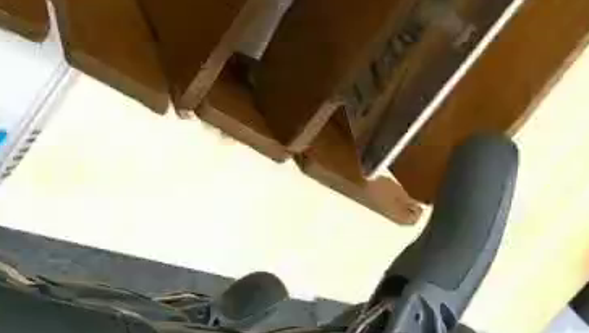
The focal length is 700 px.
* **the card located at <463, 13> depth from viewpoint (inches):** 4.4
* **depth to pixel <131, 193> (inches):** 11.5
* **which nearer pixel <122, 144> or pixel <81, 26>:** pixel <81, 26>
